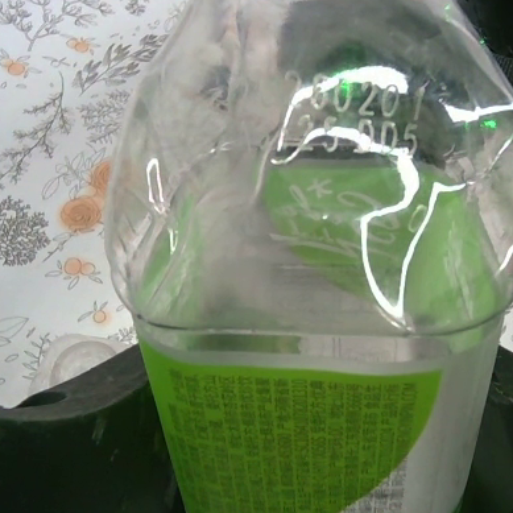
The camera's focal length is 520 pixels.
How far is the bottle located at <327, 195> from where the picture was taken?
approx. 5.7 centimetres

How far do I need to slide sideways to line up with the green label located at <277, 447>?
left by 0.6 centimetres

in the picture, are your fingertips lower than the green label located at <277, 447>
no

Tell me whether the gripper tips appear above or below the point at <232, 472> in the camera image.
above

